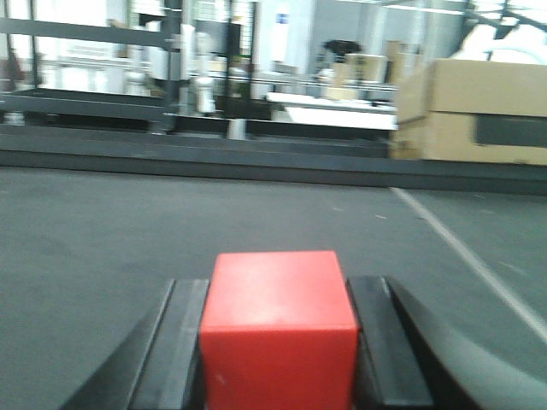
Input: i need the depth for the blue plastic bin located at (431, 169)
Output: I don't see a blue plastic bin.
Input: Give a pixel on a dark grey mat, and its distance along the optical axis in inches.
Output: (129, 240), 29.2 inches
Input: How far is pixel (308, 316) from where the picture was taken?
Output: Approximately 3.6 inches.
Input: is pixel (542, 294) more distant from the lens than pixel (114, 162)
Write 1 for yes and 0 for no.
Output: 0
